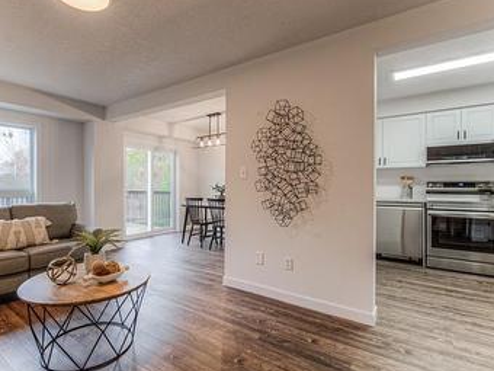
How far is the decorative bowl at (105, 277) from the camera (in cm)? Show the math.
Edge pixels: (87, 278), (128, 268)
True size ≈ 28.5 cm
Size in pixels = √((128 - 87)² + (278 - 268)²) = 42 px
Focal length ≈ 280 px
Depth = focal length × true size / size in pixels = 280 × 28.5 / 42 = 190.0 cm
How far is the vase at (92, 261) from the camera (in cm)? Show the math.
Edge pixels: (83, 258), (106, 258)
True size ≈ 16.9 cm
Size in pixels = 106 - 83 = 23 px
Depth = focal length × true size / size in pixels = 280 × 16.9 / 23 = 205.7 cm
